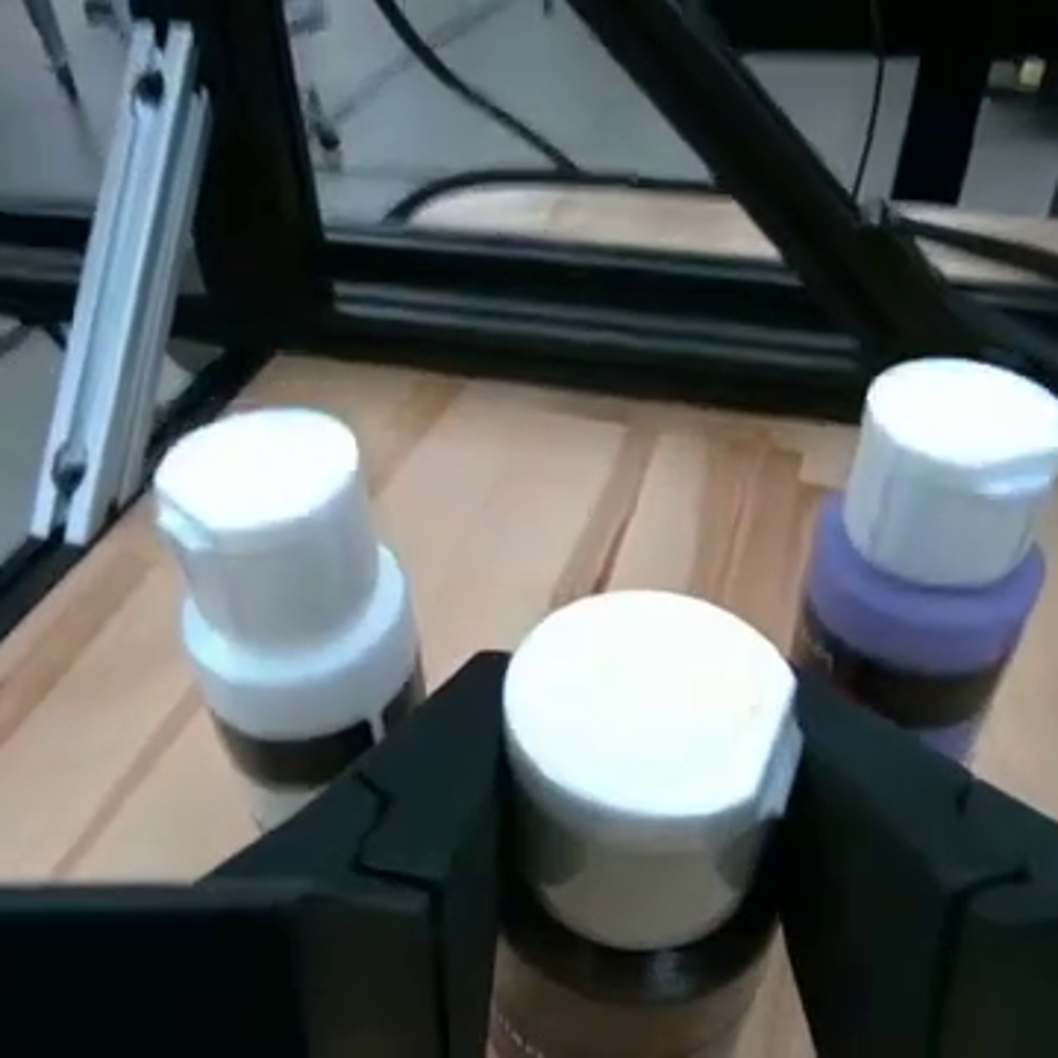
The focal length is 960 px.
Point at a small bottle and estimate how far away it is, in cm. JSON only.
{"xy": [298, 603], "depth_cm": 12.4}
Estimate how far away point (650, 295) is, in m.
0.34
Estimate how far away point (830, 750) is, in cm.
8.1
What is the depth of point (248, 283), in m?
0.33
